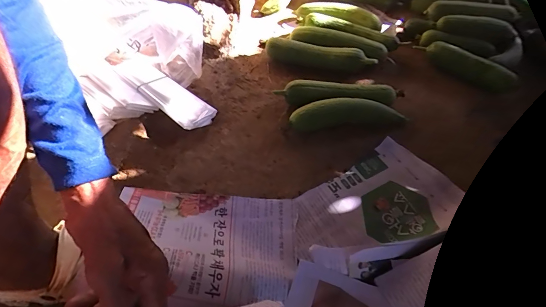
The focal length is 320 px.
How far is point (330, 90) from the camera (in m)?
0.611
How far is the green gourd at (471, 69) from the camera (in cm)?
70.7
